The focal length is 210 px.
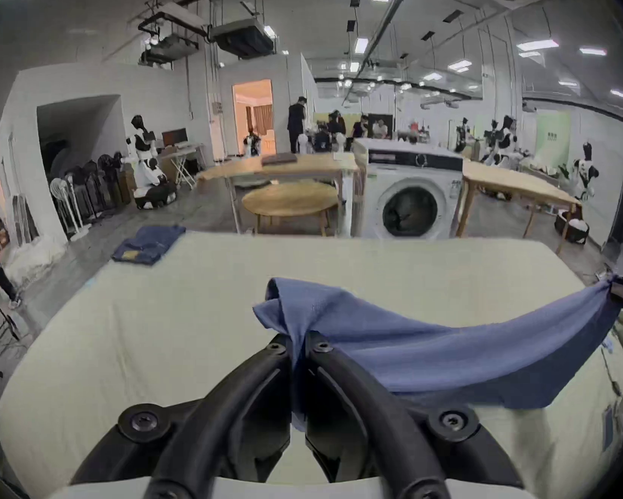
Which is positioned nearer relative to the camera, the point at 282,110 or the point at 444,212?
the point at 444,212

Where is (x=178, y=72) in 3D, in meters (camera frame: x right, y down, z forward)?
(-3.368, -4.616, 3.541)

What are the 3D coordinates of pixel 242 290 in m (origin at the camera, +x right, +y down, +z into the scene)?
(-0.174, 0.106, 0.527)

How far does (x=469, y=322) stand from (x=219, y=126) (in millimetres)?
6368

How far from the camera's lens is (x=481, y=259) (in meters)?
0.610

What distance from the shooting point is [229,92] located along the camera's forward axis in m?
4.522

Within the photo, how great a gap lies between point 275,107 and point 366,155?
5.155 m

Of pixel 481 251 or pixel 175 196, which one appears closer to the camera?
pixel 481 251

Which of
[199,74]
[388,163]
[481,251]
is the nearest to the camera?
[481,251]

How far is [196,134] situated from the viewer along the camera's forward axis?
14.831 feet

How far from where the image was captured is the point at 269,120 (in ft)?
16.850

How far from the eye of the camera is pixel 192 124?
4377 mm

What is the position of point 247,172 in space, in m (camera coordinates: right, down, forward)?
(-0.342, -0.420, 1.081)

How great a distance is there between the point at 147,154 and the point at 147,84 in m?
2.454

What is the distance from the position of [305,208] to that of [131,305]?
1121mm

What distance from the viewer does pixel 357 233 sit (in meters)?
1.292

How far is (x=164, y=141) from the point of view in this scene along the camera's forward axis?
3540 millimetres

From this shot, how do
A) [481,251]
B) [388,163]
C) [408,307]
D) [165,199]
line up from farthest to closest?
1. [165,199]
2. [388,163]
3. [481,251]
4. [408,307]

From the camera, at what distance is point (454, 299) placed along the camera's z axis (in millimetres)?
474

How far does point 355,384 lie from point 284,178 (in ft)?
3.796

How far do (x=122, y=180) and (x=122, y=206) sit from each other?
1.768ft

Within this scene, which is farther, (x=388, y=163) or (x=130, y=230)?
(x=130, y=230)

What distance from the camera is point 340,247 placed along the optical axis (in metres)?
0.717
